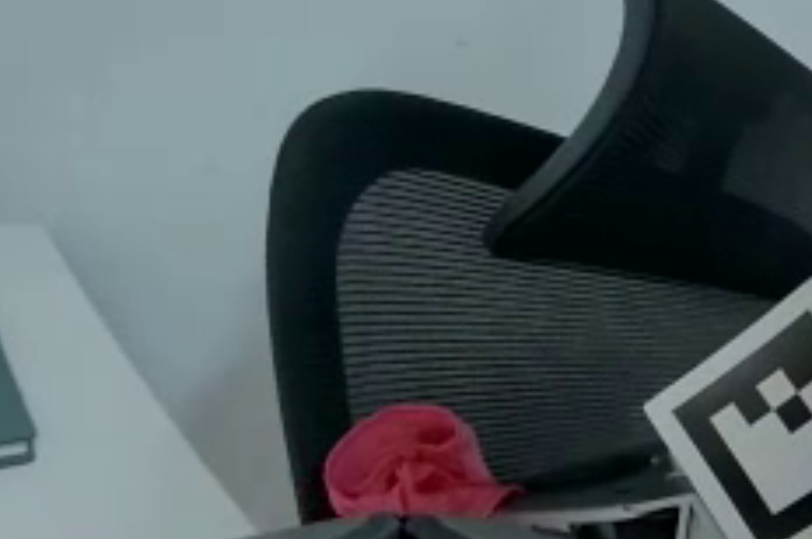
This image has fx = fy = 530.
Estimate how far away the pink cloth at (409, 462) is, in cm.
25.3
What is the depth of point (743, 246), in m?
0.33
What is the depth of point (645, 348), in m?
0.33
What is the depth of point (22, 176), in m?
0.58
